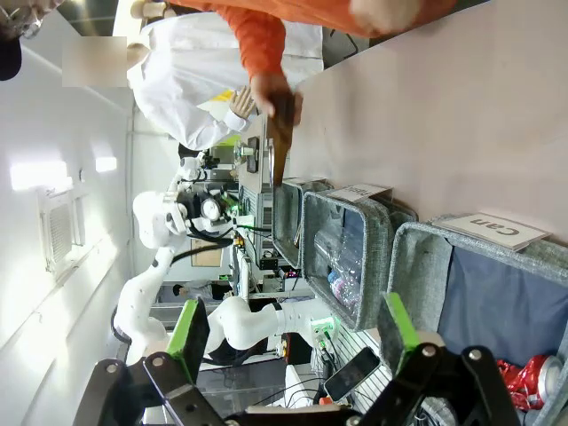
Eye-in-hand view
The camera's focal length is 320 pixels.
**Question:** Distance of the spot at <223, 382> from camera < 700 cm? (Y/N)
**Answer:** Y

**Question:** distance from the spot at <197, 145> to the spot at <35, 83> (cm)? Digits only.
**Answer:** 196.4

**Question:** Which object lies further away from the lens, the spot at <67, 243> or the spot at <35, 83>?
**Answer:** spot at <67, 243>

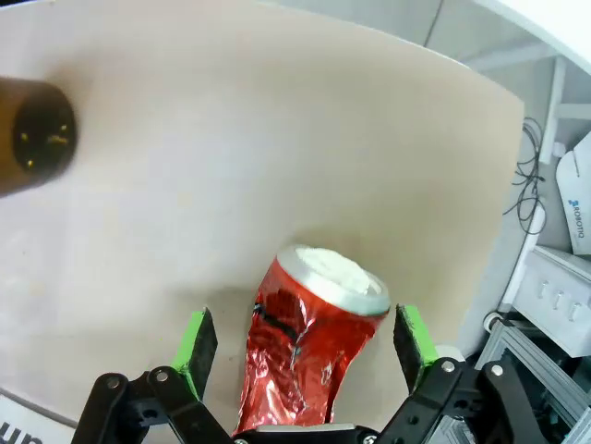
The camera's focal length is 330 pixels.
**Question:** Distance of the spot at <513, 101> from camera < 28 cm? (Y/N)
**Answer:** Y

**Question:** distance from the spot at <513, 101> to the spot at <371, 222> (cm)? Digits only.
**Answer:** 10.8

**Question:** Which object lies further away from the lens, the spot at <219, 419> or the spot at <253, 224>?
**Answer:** spot at <219, 419>

